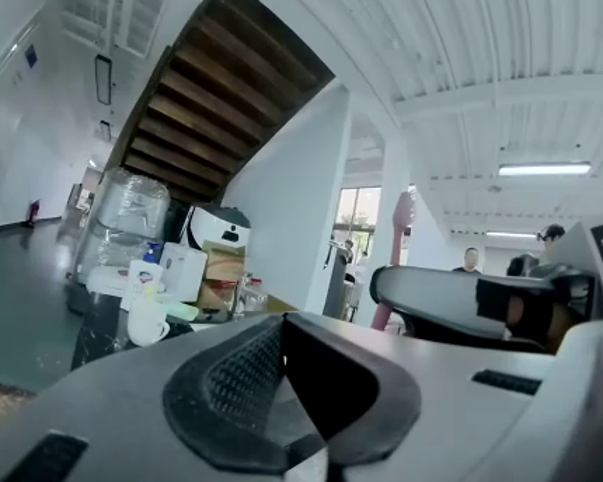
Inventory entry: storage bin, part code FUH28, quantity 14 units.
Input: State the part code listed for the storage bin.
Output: The part code listed for the storage bin is FUH28.
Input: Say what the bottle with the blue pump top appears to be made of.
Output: It appears to be made of plastic.
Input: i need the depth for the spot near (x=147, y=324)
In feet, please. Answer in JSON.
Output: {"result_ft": 1.1}
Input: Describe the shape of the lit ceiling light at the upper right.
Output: It is a long, narrow rectangle.
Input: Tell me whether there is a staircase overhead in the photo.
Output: Yes, there is.
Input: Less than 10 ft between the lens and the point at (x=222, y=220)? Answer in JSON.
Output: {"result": true}
